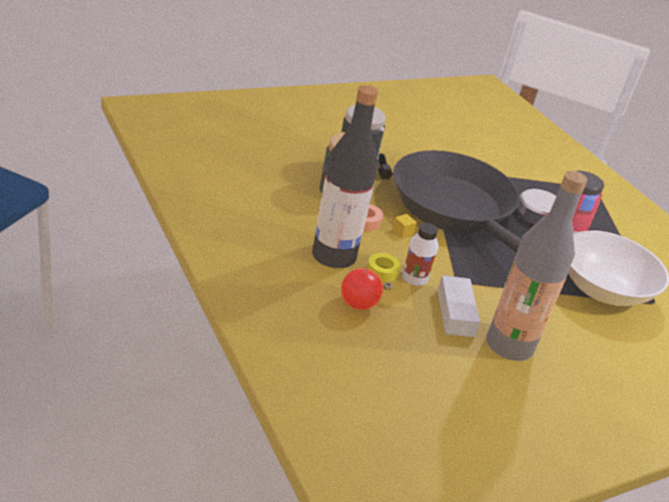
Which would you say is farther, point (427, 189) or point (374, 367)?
point (427, 189)

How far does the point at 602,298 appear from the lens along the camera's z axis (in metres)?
1.350

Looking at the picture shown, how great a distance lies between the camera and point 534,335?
3.978 ft

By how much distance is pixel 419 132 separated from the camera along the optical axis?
1783 millimetres

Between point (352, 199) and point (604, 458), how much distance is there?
51.4 cm

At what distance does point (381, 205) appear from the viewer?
1.525 metres

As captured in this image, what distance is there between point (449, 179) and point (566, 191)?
546 millimetres

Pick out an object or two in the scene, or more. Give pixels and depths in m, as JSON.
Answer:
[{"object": "bottle", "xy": [347, 187], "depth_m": 1.258}, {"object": "bowl", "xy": [616, 269], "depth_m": 1.460}, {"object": "pan", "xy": [457, 193], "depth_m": 1.593}]

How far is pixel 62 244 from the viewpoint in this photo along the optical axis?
267.3 centimetres

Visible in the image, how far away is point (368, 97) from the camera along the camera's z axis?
1.194 m

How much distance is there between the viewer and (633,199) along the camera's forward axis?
5.583 feet

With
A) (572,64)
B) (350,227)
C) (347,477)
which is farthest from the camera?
(572,64)

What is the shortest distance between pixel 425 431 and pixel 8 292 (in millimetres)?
1741

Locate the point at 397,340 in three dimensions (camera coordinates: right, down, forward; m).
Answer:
(0.094, 0.132, 1.234)

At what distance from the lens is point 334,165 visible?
4.112ft

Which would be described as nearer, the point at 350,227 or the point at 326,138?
the point at 350,227

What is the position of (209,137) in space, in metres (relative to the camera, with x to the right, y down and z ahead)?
(-0.243, -0.220, 1.619)

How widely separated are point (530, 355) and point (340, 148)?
0.419m
